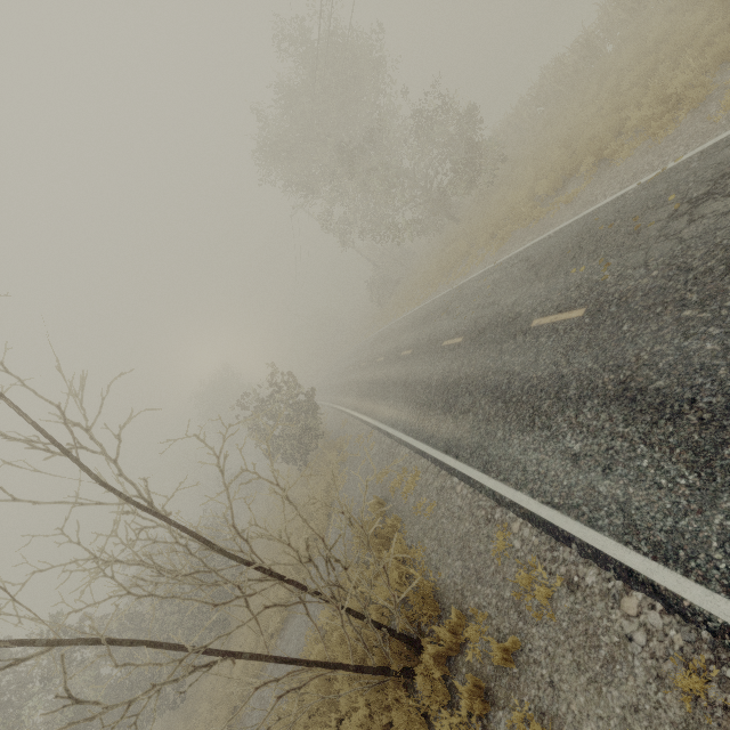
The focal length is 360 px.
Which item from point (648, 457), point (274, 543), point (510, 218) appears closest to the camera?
point (648, 457)

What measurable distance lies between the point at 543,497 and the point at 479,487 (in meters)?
1.70

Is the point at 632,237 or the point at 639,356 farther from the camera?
the point at 632,237

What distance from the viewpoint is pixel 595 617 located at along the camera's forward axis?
13.2 ft

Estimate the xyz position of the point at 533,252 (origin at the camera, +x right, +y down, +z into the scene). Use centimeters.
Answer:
(500, -334, 1085)

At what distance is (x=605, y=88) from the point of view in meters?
13.6

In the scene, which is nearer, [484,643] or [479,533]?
[484,643]

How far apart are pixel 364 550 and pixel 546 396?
6146mm

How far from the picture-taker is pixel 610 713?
3.46m

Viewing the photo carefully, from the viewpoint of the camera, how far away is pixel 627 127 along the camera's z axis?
1007cm

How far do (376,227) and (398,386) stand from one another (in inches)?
562

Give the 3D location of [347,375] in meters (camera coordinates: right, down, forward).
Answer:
(-1.52, 0.93, 31.31)

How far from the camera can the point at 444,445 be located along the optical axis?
9008mm

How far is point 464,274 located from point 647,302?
462 inches

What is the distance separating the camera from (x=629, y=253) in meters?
6.68

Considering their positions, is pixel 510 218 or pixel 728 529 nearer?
pixel 728 529

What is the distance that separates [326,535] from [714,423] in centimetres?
1298

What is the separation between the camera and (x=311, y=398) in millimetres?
21484

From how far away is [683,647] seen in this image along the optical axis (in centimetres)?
325

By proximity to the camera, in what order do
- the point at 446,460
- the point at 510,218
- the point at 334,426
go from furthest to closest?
1. the point at 334,426
2. the point at 510,218
3. the point at 446,460

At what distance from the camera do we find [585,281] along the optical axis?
7.41m
